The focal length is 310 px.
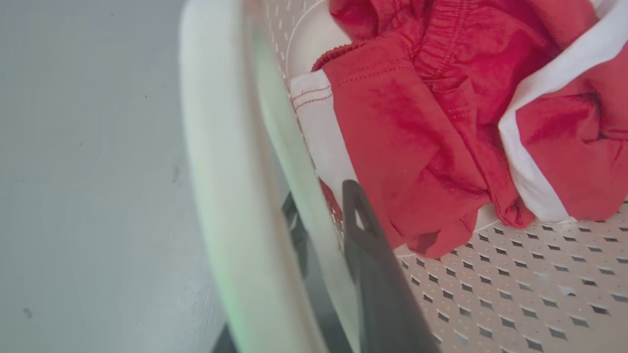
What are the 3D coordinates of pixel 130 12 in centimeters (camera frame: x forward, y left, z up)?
(38.9, 22.6, 20.3)

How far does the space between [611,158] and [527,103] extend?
0.261ft

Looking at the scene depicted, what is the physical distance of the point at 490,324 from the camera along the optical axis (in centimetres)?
18.4

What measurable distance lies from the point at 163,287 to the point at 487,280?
0.37 m

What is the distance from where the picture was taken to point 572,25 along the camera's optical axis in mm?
177

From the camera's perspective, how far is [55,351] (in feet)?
1.31

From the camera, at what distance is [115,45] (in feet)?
1.28

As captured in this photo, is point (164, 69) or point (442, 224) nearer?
point (442, 224)

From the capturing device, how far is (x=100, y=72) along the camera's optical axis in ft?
1.28

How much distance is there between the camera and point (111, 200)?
1.296 feet

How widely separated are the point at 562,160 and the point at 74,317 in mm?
541

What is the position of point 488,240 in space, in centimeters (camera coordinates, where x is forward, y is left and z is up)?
(23.2, -13.4, -4.9)

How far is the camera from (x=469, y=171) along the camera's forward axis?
8.04 inches

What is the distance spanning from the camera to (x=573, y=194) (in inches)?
8.05

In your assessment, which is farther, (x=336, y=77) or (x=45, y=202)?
(x=45, y=202)

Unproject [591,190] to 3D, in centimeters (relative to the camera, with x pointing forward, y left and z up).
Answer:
(20.2, -19.5, -1.0)

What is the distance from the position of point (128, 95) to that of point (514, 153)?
41.9 centimetres

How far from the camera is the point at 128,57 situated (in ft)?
1.29

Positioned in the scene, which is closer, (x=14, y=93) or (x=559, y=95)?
(x=559, y=95)

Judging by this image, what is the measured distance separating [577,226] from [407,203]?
134mm

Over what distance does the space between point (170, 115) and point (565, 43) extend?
0.40 m
